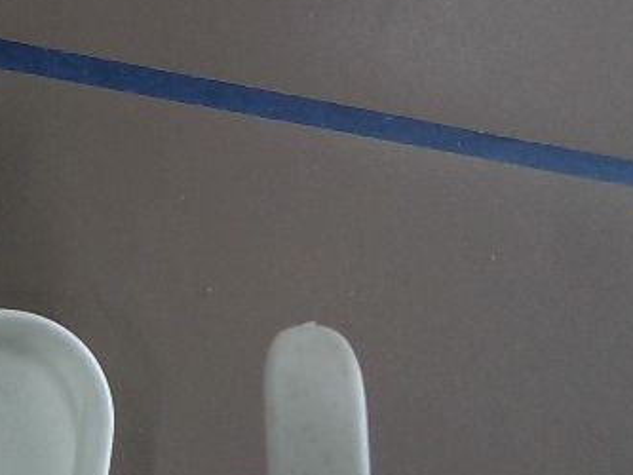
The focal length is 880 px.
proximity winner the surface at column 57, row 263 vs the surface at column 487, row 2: The surface at column 57, row 263
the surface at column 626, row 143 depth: 34.3 centimetres
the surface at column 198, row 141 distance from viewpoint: 29.5 centimetres
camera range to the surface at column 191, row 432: 28.2 centimetres
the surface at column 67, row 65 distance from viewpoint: 28.4 centimetres
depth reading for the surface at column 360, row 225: 30.7 centimetres
